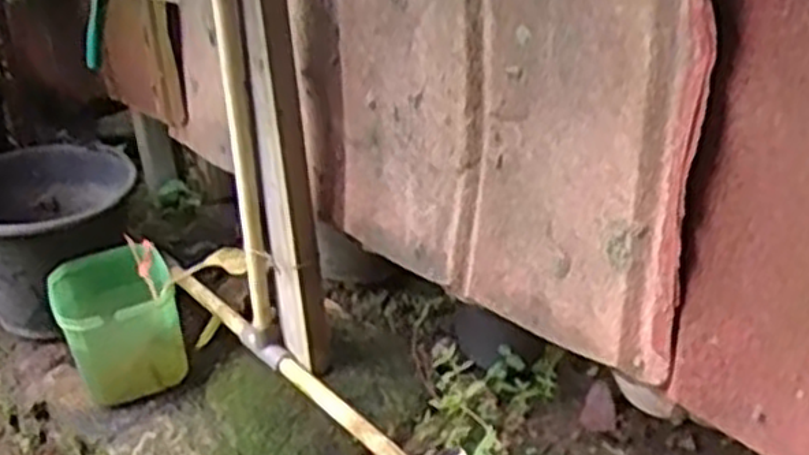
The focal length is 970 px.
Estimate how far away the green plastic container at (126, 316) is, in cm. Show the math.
Edges: (97, 252), (146, 398)
True span ≈ 20.5 cm
Span in pixels = √((146 − 97)² + (398 − 252)²) = 154 px
Distance from the camera = focal length × true span ÷ span in pixels = 970 × 20.5 ÷ 154 = 129.1 cm
